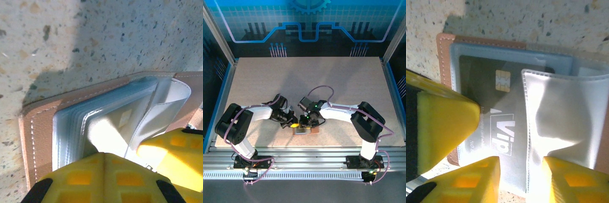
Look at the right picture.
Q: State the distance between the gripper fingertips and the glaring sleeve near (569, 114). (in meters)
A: That's about 0.040 meters.
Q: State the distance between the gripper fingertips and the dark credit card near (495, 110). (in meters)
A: That's about 0.034 meters.
